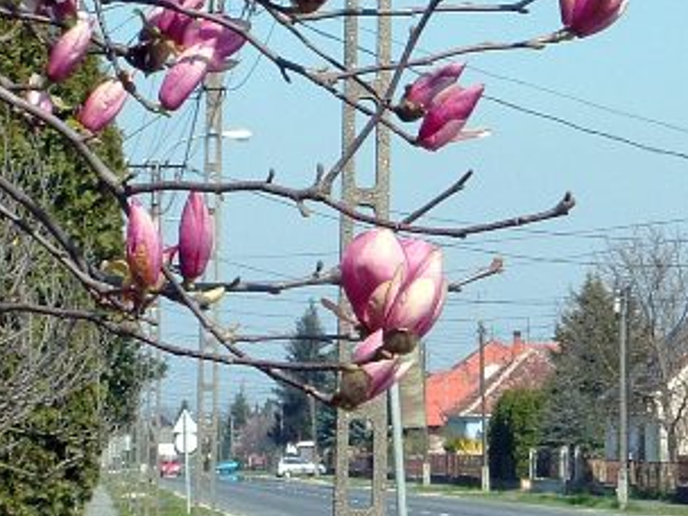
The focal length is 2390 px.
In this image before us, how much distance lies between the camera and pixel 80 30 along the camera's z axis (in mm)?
2874

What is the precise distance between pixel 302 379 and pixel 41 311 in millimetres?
369

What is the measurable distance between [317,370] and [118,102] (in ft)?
1.63

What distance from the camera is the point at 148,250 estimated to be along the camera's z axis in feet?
8.12

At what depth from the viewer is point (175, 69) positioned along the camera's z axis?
9.21 ft

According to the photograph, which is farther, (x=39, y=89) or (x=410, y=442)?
(x=410, y=442)

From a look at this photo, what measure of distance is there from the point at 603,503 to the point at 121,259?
2667 inches

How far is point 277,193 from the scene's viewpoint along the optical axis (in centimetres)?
248

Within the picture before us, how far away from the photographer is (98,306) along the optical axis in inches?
115

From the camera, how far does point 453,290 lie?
2.59 meters

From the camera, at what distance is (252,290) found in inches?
99.8

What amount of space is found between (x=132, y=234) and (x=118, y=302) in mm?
92

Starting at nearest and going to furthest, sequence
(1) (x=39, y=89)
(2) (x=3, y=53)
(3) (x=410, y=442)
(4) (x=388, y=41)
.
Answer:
(1) (x=39, y=89)
(2) (x=3, y=53)
(4) (x=388, y=41)
(3) (x=410, y=442)

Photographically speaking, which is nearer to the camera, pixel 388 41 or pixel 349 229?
pixel 349 229

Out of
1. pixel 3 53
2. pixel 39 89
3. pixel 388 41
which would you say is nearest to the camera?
pixel 39 89

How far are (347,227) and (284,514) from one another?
52.4 meters

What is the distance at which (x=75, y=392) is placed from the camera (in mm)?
15702

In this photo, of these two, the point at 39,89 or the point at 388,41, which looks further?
the point at 388,41

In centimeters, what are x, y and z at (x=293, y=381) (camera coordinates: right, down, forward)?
(-6, 13, 261)

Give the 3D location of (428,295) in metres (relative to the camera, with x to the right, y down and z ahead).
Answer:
(0.08, 0.04, 2.37)

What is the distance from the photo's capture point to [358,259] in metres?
2.36

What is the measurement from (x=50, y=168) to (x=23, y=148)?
240 millimetres

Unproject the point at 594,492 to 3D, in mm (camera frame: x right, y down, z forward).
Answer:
(8301, 7774, 79439)
